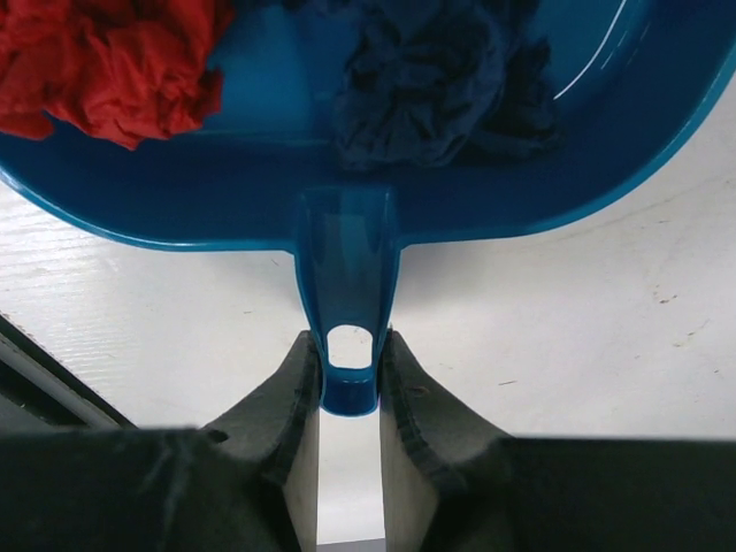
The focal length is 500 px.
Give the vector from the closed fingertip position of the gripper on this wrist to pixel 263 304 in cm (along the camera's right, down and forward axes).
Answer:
(-2.6, -0.9, 0.3)

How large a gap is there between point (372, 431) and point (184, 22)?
0.709ft

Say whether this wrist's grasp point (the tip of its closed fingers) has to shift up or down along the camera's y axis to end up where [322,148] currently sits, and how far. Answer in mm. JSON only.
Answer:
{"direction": "up", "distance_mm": 44}

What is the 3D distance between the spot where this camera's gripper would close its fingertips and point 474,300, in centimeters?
4.4

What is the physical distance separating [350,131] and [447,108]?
19 millimetres

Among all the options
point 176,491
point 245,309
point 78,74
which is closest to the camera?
point 176,491

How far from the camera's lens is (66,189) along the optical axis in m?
0.09

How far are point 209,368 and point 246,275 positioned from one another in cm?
6.1

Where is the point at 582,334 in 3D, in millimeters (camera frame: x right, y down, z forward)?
(81, 22, 190)

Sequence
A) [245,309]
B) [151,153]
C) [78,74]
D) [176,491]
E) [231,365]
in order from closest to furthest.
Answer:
[176,491]
[78,74]
[151,153]
[245,309]
[231,365]

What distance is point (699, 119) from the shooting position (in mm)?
80

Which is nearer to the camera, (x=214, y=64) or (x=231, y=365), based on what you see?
(x=214, y=64)

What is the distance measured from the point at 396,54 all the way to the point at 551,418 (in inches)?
9.04

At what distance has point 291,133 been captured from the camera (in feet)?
0.34

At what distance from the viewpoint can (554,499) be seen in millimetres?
36

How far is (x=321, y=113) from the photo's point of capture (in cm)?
10.0

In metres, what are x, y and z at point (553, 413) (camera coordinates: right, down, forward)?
(0.095, 0.070, 0.257)

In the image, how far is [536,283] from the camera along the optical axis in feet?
0.52

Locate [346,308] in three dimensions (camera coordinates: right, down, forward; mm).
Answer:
(-6, 8, 119)

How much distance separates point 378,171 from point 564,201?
0.120 feet

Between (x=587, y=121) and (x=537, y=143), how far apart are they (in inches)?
0.40

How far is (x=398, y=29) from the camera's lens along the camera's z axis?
83mm

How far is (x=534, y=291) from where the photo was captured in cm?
16.1

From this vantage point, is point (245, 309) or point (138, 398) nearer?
point (245, 309)

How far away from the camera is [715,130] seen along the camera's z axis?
11.4 cm

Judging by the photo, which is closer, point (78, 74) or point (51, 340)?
point (78, 74)

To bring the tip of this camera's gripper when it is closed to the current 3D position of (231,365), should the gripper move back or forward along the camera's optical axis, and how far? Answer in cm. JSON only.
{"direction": "forward", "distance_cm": 3.3}
